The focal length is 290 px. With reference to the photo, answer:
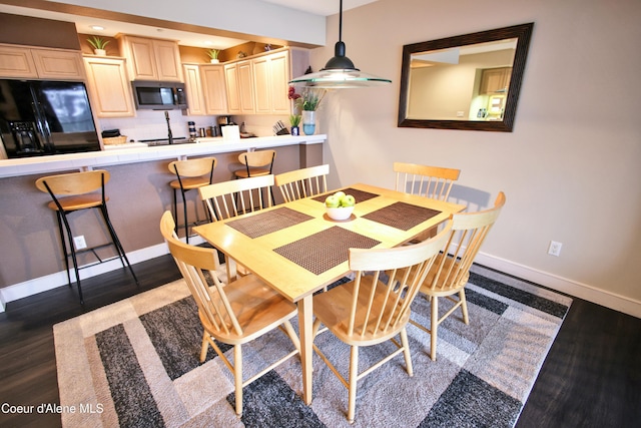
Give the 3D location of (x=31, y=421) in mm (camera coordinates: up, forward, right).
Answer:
(-1003, 1410, -1398)

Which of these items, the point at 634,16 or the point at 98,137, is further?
the point at 98,137

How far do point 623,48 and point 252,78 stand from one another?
158 inches

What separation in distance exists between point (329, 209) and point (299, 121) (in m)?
2.40

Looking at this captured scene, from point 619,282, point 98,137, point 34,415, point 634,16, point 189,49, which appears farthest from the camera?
point 189,49

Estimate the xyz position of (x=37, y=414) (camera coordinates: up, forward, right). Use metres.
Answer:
(-0.99, 1.44, -1.40)

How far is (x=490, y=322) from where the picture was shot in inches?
79.4

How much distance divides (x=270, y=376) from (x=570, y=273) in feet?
7.84

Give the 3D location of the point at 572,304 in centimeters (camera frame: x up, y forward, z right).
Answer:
(-68, 221, 191)

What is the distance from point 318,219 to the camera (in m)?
1.82

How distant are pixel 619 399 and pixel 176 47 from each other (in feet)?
20.0

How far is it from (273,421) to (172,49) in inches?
206

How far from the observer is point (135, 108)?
179 inches

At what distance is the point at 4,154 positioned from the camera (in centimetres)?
351

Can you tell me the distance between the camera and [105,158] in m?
2.36

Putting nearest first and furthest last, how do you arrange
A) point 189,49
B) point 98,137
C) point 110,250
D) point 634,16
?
point 634,16, point 110,250, point 98,137, point 189,49

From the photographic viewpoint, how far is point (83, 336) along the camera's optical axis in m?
1.92

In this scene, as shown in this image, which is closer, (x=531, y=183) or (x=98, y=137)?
(x=531, y=183)

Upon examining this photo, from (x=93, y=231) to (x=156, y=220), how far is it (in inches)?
19.6

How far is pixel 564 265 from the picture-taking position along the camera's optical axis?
2.32m

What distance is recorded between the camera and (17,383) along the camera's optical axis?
5.26ft

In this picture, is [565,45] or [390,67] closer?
[565,45]

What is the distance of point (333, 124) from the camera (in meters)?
3.72
